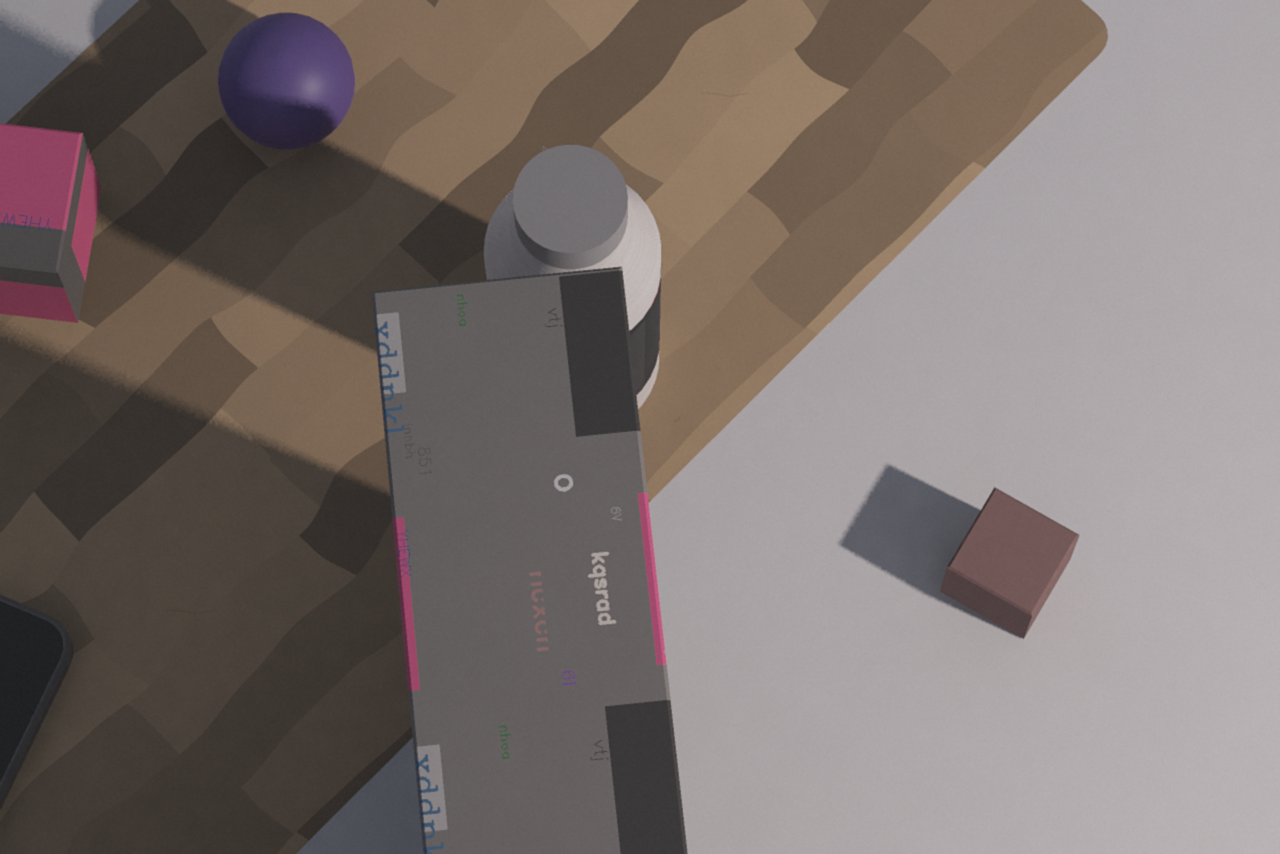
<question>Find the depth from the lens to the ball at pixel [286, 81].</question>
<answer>1.20 meters.</answer>
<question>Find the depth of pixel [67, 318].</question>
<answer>1.22 meters.</answer>
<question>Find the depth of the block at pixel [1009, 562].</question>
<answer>1.17 meters.</answer>
